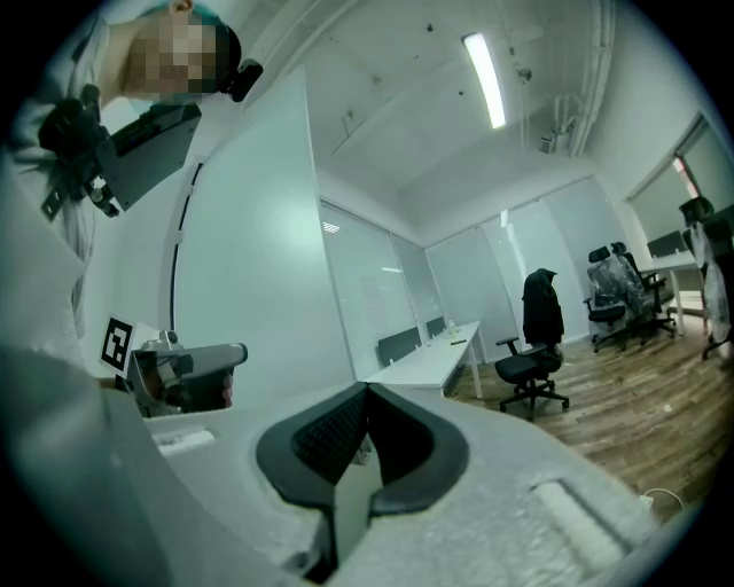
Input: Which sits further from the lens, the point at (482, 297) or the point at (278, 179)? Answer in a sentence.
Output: Comparing the point at (482, 297) and the point at (278, 179), the more distant object is the point at (482, 297).
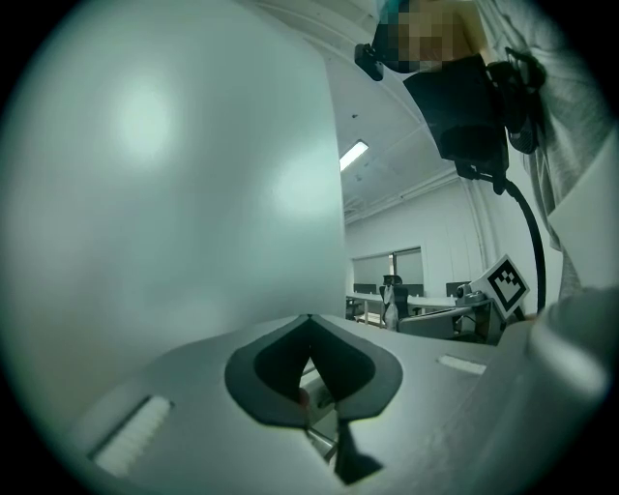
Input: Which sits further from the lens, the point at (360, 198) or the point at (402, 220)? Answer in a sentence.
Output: Comparing the point at (360, 198) and the point at (402, 220), the more distant object is the point at (360, 198).
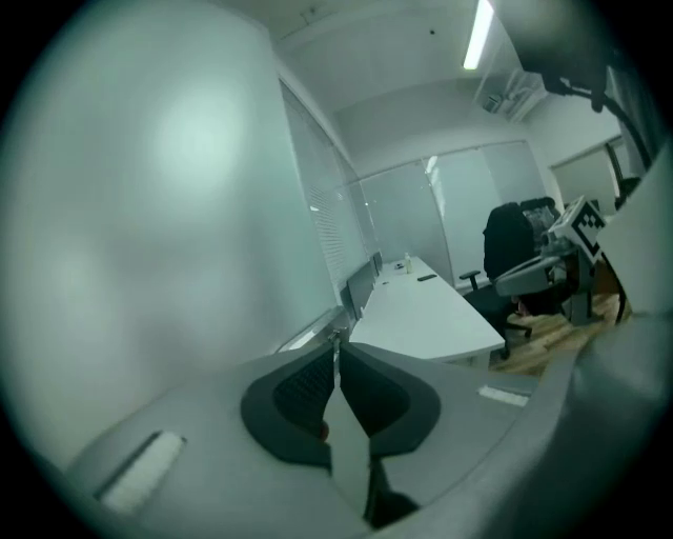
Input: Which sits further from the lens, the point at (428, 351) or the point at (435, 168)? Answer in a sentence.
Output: Comparing the point at (428, 351) and the point at (435, 168), the more distant object is the point at (435, 168).
